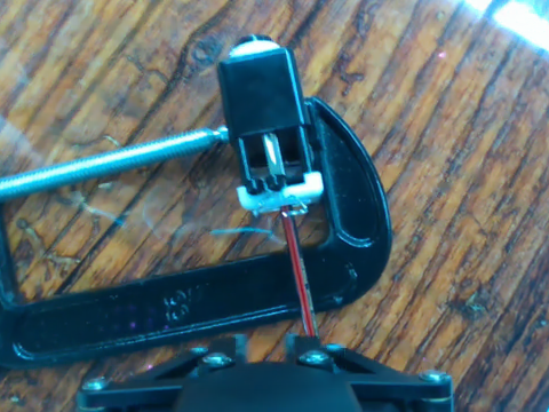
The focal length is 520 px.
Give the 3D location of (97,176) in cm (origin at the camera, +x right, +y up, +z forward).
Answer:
(-12.0, 2.0, 35.2)

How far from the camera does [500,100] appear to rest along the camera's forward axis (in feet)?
1.143

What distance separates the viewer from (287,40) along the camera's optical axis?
1.176 feet

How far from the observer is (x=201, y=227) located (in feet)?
1.174

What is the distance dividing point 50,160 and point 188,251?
0.117 m

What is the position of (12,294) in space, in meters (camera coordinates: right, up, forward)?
(-0.177, -0.060, 0.351)

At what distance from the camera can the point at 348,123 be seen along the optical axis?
13.94 inches

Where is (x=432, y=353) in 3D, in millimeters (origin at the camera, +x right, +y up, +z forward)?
(105, -97, 344)

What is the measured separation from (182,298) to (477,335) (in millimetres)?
197

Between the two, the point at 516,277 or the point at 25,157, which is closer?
the point at 516,277

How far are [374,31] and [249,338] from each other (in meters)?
0.227

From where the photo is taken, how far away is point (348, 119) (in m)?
0.354

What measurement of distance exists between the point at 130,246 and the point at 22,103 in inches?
5.05

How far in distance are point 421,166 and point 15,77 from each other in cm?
29.2

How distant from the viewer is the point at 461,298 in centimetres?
34.5

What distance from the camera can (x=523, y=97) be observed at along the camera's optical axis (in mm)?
348

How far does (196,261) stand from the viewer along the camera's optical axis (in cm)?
35.8

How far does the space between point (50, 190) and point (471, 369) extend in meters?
0.311

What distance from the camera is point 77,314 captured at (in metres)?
0.347
